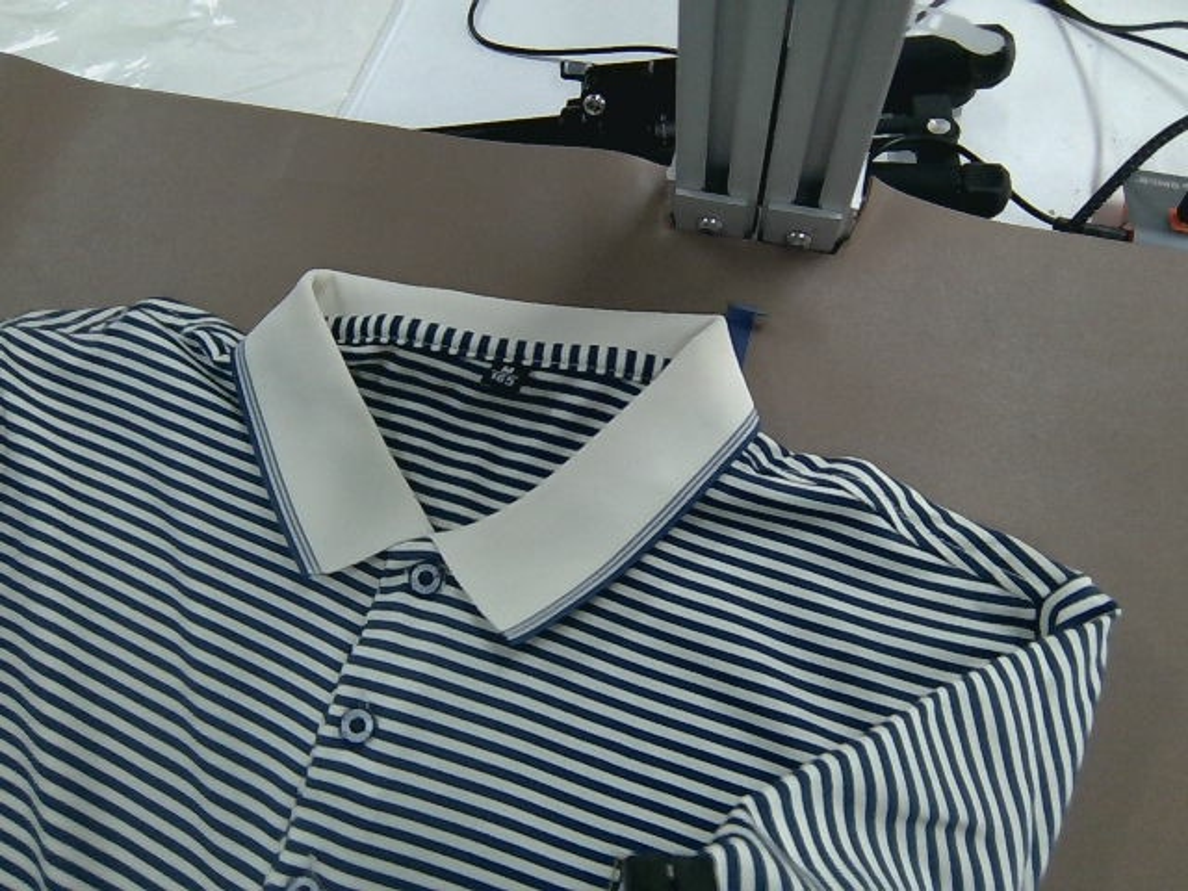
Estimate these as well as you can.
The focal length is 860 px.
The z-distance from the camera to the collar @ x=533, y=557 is 28 cm.
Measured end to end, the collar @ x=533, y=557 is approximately 16 cm.
